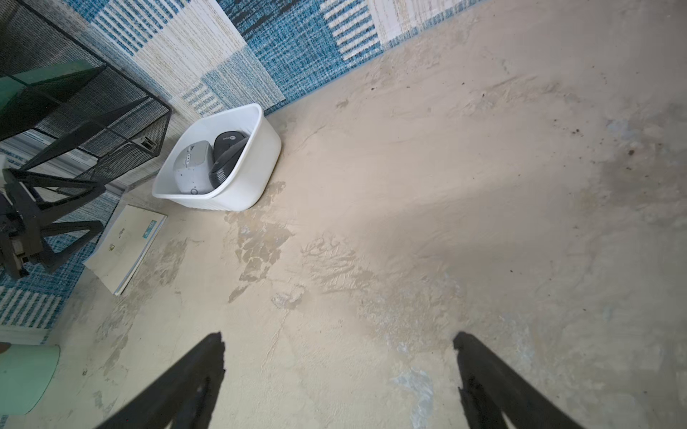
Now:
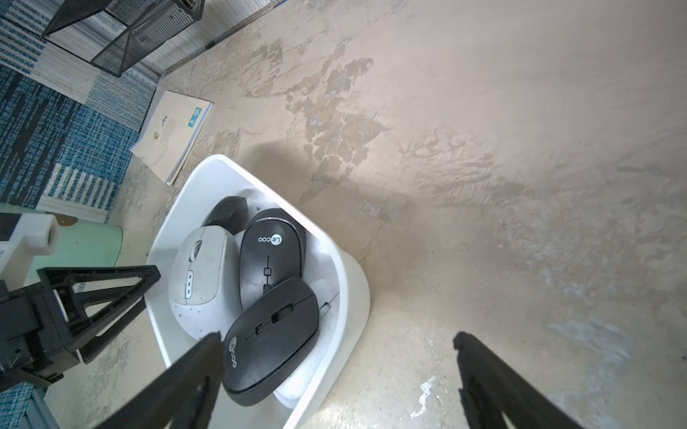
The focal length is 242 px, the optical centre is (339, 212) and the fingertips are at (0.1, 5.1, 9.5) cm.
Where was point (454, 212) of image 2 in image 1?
[334, 297]
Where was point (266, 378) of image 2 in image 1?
out of view
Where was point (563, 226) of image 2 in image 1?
[394, 300]
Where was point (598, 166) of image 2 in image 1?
[409, 255]
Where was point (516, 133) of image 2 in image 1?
[367, 235]
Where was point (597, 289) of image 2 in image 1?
[413, 344]
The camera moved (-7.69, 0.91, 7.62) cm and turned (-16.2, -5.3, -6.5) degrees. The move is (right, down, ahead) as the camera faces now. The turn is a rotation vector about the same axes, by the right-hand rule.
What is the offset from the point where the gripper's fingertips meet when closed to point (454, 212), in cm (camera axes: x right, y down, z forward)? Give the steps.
In image 1: (334, 297)
Lens distortion: small
Corrected for the turn = (334, 297) rotated by (16.2, 5.3, 6.5) degrees = (351, 226)
Parallax in x = 351 - 454 = -103 px
Pixels from centre = 351 - 339 = 12 px
Depth = (focal length × move right - pixels from centre × move ahead) / parallax = (242 × (-7.69) - 12 × 7.62) / (-103) = (-1860.98 - 91.44) / (-103) = -1952.42 / (-103) = 19.0 cm
Right of the camera = (x - centre x) × depth / focal length = (454 - 339) × 19.0 / 242 = 9.0 cm
Down from the camera = (y - centre y) × depth / focal length = (212 - 212) × 19.0 / 242 = 0.0 cm
Offset = (right, down, depth) - fingertips = (9.0, 0.0, 19.0) - (0.1, 5.1, 9.5) = (8.9, -5.1, 9.5) cm
Would the fingertips close on that exact spot? no
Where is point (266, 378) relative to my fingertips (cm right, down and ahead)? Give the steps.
In image 1: out of view, so can't triangulate
Estimated depth ≈ 16.2 cm
Right of the camera ≈ -4.9 cm
Down from the camera ≈ 10.4 cm
Offset = (right, down, depth) - fingertips = (-4.9, 10.4, 16.2) - (0.1, 5.1, 9.5) = (-5.0, 5.3, 6.7) cm
Would the fingertips close on that exact spot? no
